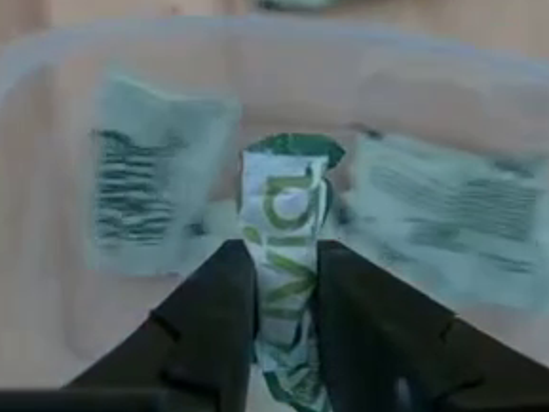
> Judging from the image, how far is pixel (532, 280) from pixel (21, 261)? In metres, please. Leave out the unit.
0.127
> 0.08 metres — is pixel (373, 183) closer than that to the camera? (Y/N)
N
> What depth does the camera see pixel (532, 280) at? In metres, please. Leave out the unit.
0.150
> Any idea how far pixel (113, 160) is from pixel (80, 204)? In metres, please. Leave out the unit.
0.021
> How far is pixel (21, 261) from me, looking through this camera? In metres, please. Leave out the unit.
0.158
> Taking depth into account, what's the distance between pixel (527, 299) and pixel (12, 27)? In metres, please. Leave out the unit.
0.145
